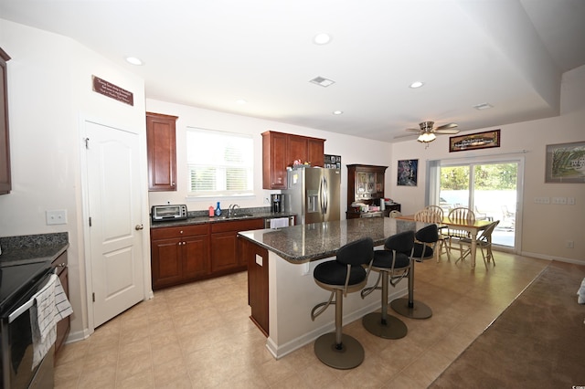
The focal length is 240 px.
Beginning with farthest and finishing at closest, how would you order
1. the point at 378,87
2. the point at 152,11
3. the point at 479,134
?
the point at 479,134 → the point at 378,87 → the point at 152,11

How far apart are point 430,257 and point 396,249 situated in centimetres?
71

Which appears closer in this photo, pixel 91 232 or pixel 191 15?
pixel 191 15

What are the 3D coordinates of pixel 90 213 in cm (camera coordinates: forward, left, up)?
(232, 199, -18)

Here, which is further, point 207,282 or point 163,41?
point 207,282

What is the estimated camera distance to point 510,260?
14.8 feet

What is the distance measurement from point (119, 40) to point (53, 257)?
6.27ft

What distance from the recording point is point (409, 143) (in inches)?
261

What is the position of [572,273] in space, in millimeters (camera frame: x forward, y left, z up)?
(3682, -4366, -1232)

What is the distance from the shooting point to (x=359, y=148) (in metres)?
6.36

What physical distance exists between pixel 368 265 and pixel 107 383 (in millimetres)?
2174

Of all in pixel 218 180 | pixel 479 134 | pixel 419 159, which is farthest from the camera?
pixel 419 159

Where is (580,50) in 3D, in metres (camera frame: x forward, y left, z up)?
(3.59, -4.39, 2.19)

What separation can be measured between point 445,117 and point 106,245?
5.51m

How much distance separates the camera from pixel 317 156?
509 centimetres

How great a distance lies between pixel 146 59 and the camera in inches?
96.4

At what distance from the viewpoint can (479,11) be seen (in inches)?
75.0

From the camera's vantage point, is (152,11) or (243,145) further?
(243,145)

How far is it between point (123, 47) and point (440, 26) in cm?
280

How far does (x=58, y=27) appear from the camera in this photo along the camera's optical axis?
200 centimetres

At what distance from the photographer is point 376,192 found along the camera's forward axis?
6559 millimetres

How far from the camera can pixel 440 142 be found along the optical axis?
236 inches

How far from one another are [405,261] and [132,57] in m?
3.38
